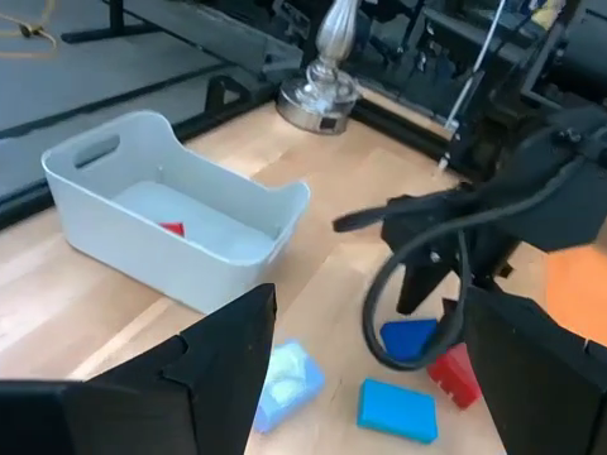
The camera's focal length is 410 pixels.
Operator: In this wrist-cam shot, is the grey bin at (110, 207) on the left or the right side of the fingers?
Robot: Left
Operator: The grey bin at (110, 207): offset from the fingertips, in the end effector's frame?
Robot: 0.174 m to the left, 0.032 m down and 0.195 m forward
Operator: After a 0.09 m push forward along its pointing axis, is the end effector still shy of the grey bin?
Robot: Yes
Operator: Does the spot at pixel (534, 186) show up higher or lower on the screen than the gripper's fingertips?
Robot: Higher
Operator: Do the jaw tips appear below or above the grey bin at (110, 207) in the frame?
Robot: Below
